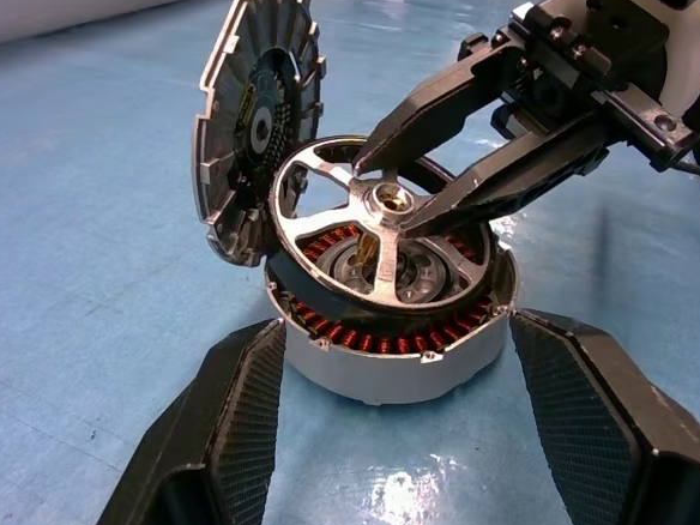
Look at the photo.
Question: The motor housing seen at column 390, row 363 — depth?
Answer: 0.138 metres

Question: Need to know the nearer one: point column 538, row 333 or point column 518, row 98.
Answer: Point column 538, row 333

Question: What's the as-the-crow-flies distance from point column 95, row 218 to the motor housing seen at column 390, row 363?
Answer: 0.199 metres

Question: Pick the farther one: point column 95, row 218 or point column 396, row 295.
Answer: Point column 95, row 218

